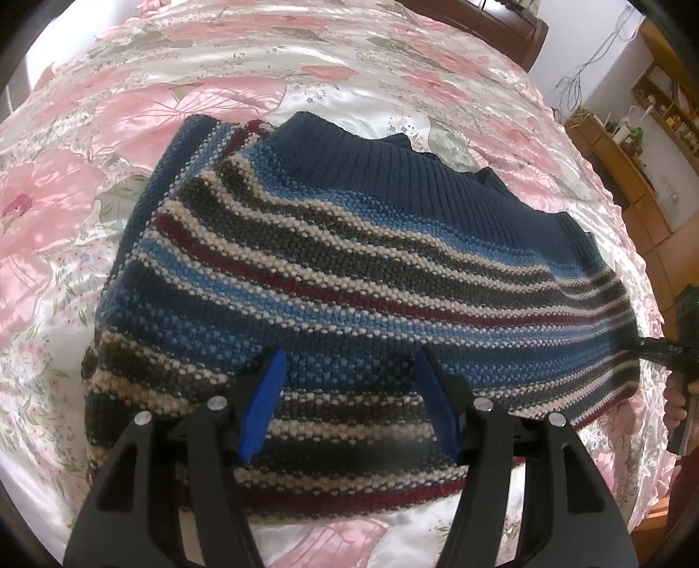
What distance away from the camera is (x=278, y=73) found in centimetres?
23.8

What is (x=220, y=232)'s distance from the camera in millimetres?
124

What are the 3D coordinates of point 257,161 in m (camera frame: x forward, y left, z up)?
(0.137, 0.053, 0.071)

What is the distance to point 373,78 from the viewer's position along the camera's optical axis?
317mm

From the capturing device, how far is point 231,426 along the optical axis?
0.07 m

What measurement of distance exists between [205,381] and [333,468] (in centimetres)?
6.3

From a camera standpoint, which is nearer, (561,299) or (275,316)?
(275,316)

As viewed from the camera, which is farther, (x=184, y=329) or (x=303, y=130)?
(x=303, y=130)

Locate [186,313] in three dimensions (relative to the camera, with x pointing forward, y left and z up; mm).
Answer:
(99, 70, -12)

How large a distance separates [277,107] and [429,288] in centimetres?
20.8

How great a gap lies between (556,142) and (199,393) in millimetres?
910

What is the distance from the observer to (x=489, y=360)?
13.8 cm

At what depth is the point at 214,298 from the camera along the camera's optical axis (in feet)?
0.36

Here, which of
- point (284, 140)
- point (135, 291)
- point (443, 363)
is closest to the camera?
point (135, 291)

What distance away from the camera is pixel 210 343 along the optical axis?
9.8 centimetres

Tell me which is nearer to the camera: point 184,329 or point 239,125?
point 184,329

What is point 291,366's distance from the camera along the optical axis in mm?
108

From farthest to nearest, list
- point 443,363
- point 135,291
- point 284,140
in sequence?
point 284,140, point 443,363, point 135,291

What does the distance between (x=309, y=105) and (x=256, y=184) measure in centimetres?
14.2

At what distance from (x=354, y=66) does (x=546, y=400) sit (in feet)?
1.56

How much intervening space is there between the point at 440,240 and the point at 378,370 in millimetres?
99

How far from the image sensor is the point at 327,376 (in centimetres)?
11.0

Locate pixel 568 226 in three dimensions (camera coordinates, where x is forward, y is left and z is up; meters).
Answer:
(0.263, -0.292, 0.079)
